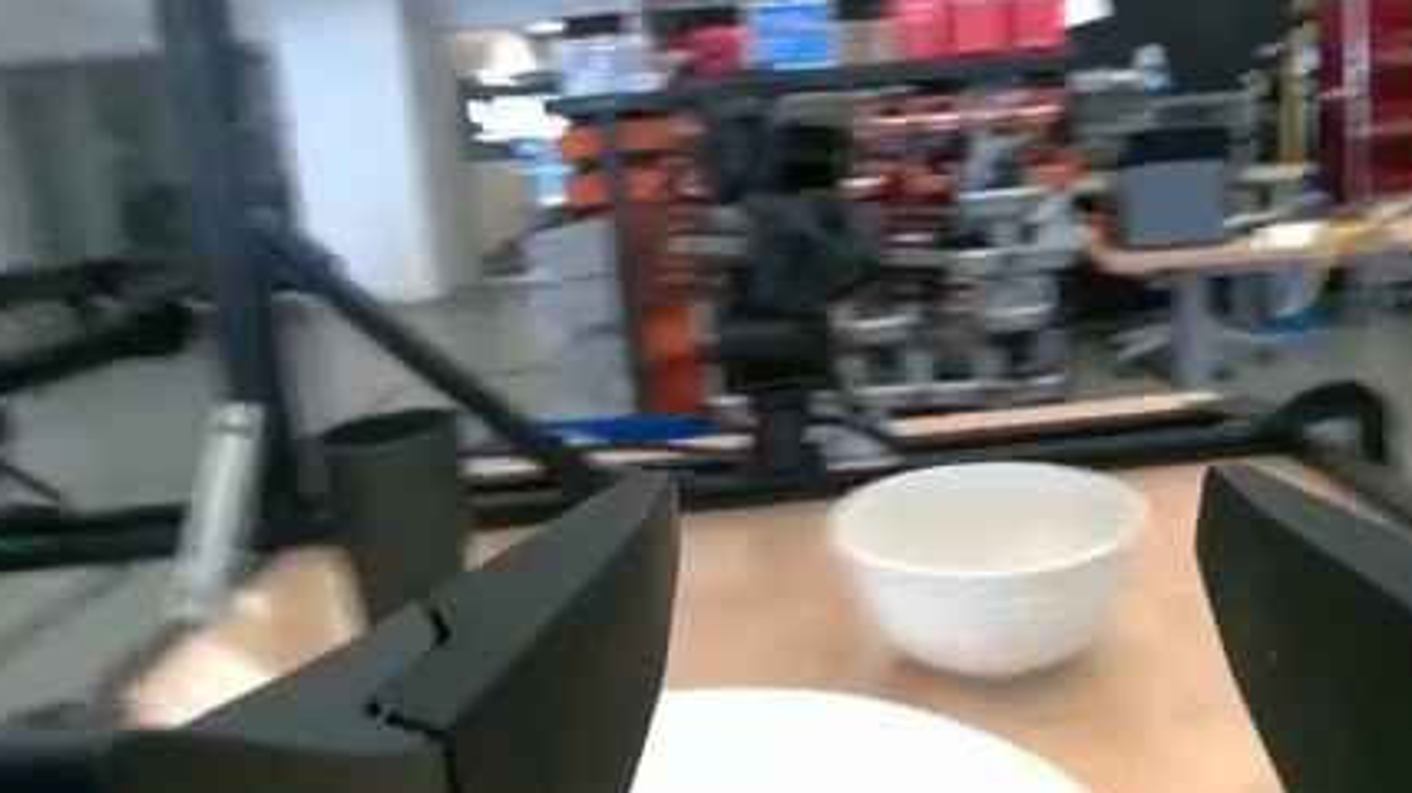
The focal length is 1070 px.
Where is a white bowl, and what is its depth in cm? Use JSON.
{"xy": [983, 546], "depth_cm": 58.2}
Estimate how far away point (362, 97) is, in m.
5.04
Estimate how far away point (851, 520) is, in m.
0.55
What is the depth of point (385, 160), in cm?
508.4
